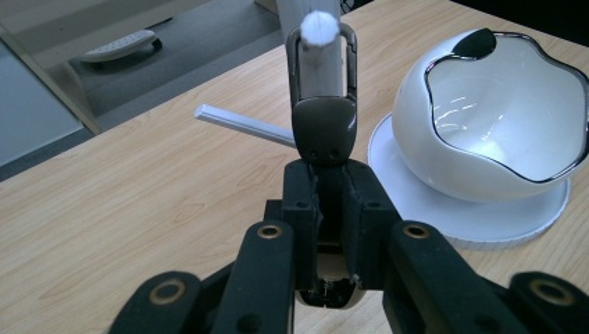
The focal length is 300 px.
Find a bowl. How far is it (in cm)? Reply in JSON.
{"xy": [492, 106], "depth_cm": 26.0}
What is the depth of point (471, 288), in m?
0.054
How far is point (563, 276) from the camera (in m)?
0.217
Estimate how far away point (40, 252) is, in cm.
29.3
